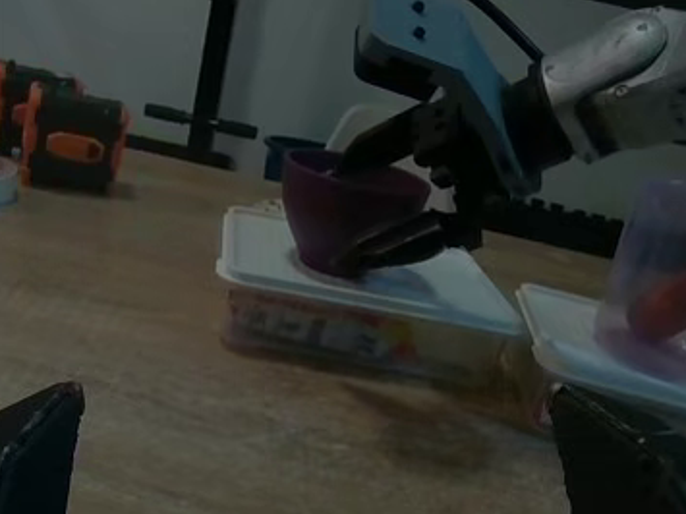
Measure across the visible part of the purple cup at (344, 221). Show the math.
Physical size ≈ 6.2 cm
Endpoints: (332, 273), (357, 174)
Size in pixels = √((357 − 332)² + (273 − 174)²) = 102 px
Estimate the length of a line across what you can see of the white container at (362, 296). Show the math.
Physical size ≈ 18.5 cm
Endpoints: (219, 274), (520, 322)
Size in pixels = √((520 − 219)² + (322 − 274)²) = 305 px
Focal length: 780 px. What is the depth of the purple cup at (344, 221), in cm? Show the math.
Distance = focal length × physical size / size in pixels = 780 × 6.2 / 102 = 47.4 cm
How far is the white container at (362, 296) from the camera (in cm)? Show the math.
Distance = focal length × physical size / size in pixels = 780 × 18.5 / 305 = 47.3 cm
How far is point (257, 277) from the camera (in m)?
0.454
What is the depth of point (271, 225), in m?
0.554
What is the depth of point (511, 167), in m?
0.381
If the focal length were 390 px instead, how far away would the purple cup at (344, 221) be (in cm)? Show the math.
Distance = focal length × physical size / size in pixels = 390 × 6.2 / 102 = 23.7 cm
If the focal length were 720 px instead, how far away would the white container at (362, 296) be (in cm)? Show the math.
Distance = focal length × physical size / size in pixels = 720 × 18.5 / 305 = 43.7 cm
